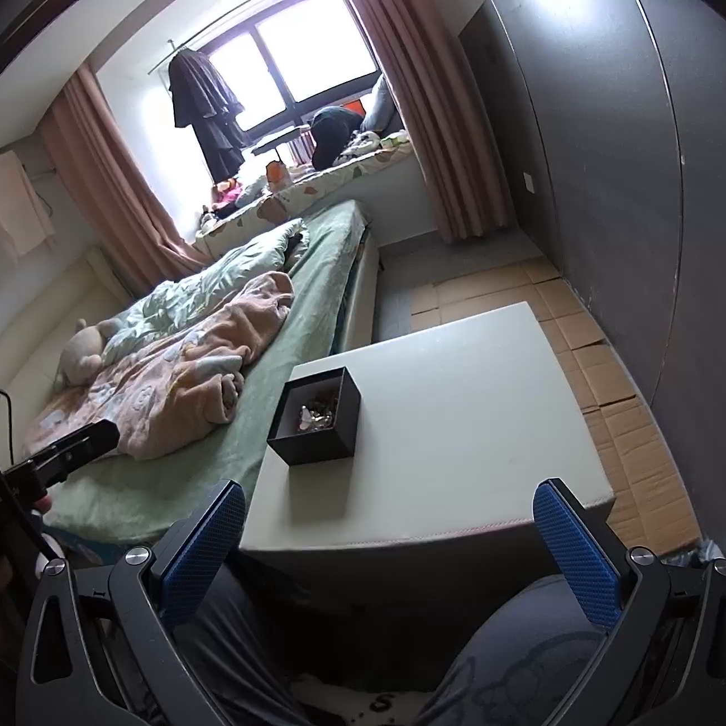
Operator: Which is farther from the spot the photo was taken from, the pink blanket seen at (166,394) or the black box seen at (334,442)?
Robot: pink blanket
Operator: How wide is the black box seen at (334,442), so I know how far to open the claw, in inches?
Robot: 4.9
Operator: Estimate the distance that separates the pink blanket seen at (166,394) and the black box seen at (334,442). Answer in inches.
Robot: 16.5
